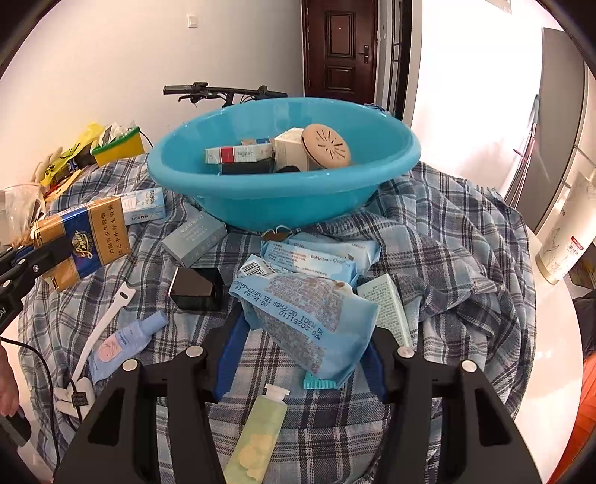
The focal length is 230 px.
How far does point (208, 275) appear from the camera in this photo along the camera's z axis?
0.602ft

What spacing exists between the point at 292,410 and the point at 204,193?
17.1 cm

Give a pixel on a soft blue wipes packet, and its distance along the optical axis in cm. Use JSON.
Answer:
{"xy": [305, 316], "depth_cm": 9.1}

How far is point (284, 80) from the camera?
2348 mm

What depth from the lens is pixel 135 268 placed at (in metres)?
0.217

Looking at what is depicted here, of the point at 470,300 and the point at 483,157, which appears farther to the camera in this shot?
the point at 483,157

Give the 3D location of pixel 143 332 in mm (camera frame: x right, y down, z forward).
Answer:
(-133, 72, 156)

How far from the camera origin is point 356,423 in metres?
0.119

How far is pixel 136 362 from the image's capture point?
61mm

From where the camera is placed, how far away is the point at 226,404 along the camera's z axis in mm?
136

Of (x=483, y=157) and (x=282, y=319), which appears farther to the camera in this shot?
(x=483, y=157)

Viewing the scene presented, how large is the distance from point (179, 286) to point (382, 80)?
3.537 metres

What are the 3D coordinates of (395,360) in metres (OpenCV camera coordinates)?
(0.036, 0.040, 0.070)

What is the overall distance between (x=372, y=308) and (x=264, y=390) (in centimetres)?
11.4

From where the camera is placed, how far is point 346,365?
8.2 centimetres

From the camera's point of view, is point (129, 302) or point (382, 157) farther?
point (382, 157)

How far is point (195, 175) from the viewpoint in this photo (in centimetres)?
16.2

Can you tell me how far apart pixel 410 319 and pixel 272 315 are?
0.121 metres

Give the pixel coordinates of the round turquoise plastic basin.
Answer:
(283, 201)
